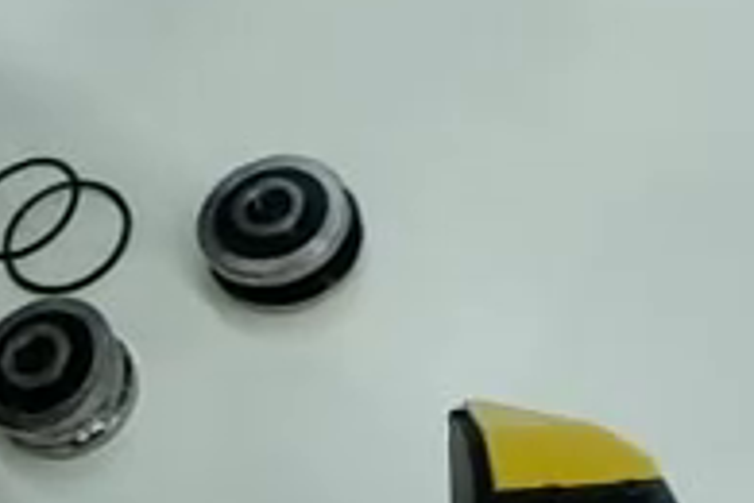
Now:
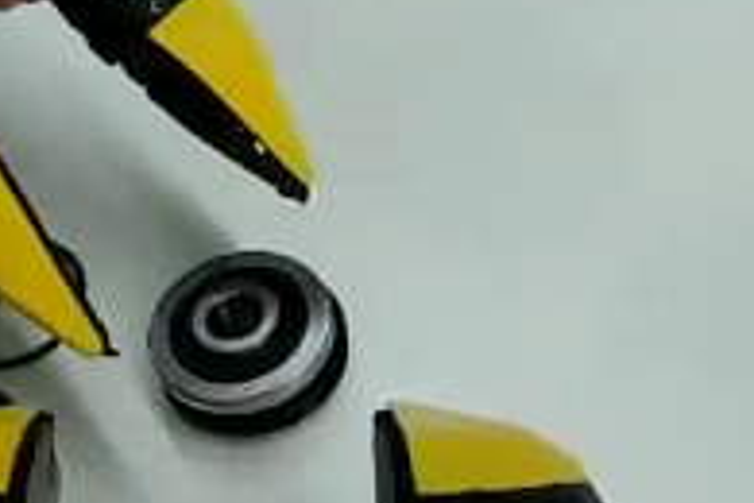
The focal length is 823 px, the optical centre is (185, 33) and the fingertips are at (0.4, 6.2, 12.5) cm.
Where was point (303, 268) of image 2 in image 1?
[322, 166]
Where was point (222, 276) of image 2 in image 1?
[250, 180]
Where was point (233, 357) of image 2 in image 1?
[268, 240]
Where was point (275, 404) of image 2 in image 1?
[302, 276]
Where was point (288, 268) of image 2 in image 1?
[309, 167]
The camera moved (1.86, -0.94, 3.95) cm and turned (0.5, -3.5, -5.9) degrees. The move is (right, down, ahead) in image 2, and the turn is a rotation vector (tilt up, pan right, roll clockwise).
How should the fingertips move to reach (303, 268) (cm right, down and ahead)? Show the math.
In image 1: (322, 166)
Lens distortion: too large to triangulate
Depth by eye ~ 17.6 cm
Right of the camera ~ 2.6 cm
Down from the camera ~ 5.2 cm
Offset = (right, down, depth) - fingertips = (2.6, 5.2, 17.6) - (0.4, 6.2, 12.5) = (2.2, -1.0, 5.1) cm
If I closed now, would that point be between the fingertips? no
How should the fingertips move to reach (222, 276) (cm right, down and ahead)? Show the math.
In image 1: (250, 180)
Lens distortion: too large to triangulate
Depth by eye ~ 18.0 cm
Right of the camera ~ 0.8 cm
Down from the camera ~ 5.5 cm
Offset = (right, down, depth) - fingertips = (0.8, 5.5, 18.0) - (0.4, 6.2, 12.5) = (0.4, -0.7, 5.5) cm
If I closed now, would that point be between the fingertips? no
